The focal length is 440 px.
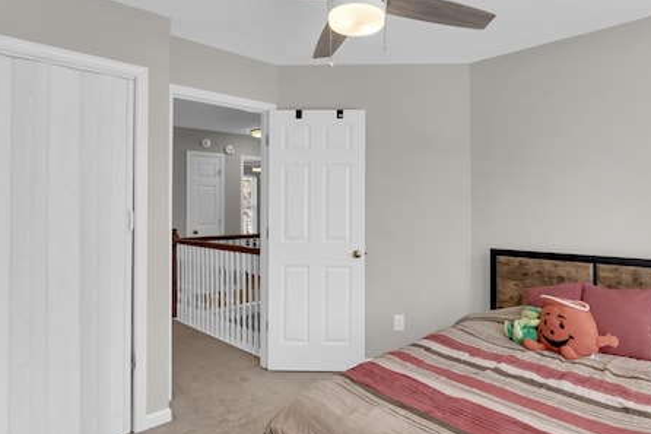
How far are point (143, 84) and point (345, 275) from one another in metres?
2.02

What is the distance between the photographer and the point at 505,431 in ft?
4.78

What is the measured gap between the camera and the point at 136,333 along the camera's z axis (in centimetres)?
270

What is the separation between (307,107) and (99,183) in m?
1.76

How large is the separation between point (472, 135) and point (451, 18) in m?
1.71

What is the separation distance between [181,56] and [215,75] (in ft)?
0.91

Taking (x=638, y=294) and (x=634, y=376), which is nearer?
(x=634, y=376)

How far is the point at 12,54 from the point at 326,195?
2.17 meters

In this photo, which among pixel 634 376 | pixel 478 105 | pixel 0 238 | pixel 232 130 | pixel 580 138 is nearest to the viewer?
pixel 634 376

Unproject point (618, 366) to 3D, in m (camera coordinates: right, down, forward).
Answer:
(1.39, 0.70, 2.04)

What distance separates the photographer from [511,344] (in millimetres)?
2378

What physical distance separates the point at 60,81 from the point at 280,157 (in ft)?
5.29

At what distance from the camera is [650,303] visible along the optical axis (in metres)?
2.23

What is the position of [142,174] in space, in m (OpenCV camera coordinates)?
(-1.10, -0.26, 2.69)

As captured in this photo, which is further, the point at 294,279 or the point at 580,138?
the point at 294,279

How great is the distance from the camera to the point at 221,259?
458 centimetres

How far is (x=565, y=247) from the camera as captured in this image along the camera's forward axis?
2989 millimetres

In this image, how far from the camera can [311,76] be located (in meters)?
3.66

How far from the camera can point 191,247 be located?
16.7 feet

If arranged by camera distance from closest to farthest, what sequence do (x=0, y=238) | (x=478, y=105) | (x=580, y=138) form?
(x=0, y=238) < (x=580, y=138) < (x=478, y=105)

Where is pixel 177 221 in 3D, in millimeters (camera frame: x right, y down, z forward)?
(-2204, 56, 6669)

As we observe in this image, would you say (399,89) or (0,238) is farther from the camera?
(399,89)

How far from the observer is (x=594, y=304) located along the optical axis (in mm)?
2360
